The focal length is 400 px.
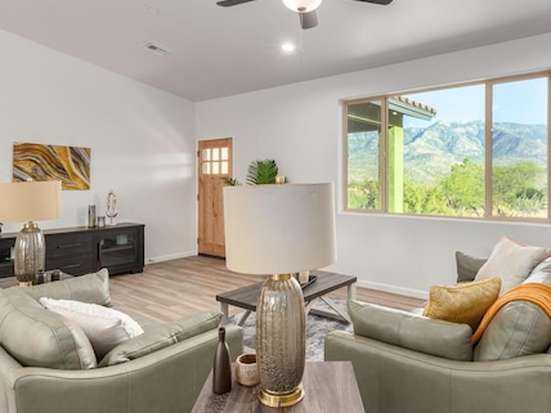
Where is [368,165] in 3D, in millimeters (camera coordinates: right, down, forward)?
(1210, -536, 5014)

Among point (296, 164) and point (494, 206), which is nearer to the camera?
point (494, 206)

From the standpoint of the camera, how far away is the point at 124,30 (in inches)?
179

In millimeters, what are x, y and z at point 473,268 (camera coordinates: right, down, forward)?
(1677, 520, 3277)

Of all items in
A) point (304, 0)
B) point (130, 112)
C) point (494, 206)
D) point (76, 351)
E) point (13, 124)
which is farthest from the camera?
point (130, 112)

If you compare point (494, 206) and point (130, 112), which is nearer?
point (494, 206)

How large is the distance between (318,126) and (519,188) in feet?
8.47

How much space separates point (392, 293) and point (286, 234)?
387 centimetres

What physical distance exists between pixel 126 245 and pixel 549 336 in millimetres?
5460

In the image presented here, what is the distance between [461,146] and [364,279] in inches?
78.0

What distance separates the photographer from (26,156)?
5318mm

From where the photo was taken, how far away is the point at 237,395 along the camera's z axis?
136 centimetres

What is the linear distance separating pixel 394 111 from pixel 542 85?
1600 millimetres

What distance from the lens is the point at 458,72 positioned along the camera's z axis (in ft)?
13.3

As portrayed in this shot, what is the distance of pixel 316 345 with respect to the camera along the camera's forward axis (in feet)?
10.5

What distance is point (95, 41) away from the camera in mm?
4953

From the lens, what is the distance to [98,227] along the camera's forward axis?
574cm

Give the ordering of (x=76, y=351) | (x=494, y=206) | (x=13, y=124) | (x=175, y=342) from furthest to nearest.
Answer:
(x=13, y=124) > (x=494, y=206) > (x=175, y=342) > (x=76, y=351)

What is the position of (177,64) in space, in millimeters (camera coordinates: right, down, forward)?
(-1334, -1947, 5451)

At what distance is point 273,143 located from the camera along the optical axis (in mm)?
5954

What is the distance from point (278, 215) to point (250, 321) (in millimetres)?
2841

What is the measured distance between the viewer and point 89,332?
5.75 feet

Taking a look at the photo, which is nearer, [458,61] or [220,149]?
[458,61]
